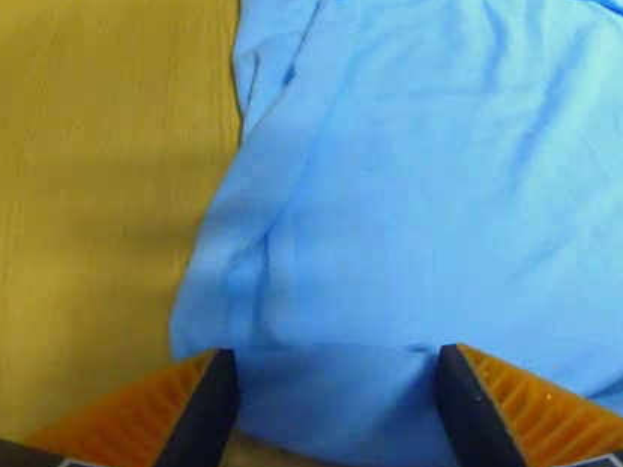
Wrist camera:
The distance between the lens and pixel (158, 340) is 17.1 cm.
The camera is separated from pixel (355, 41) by 21.9 cm.
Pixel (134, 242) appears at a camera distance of 19.2 cm.
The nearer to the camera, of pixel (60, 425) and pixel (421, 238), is pixel (60, 425).
